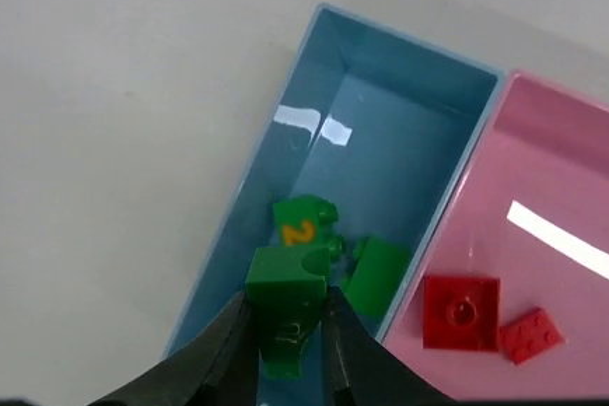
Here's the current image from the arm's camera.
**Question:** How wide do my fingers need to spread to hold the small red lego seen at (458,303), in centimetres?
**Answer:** About 3.1 centimetres.

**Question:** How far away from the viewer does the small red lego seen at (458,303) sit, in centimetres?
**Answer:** Roughly 23.8 centimetres from the viewpoint.

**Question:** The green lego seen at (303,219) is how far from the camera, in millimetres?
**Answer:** I'd say 240 millimetres.

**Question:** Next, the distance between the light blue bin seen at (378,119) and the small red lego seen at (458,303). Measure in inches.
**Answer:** Roughly 3.7 inches.

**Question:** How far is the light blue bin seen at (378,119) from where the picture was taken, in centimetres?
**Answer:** Close to 26.8 centimetres.

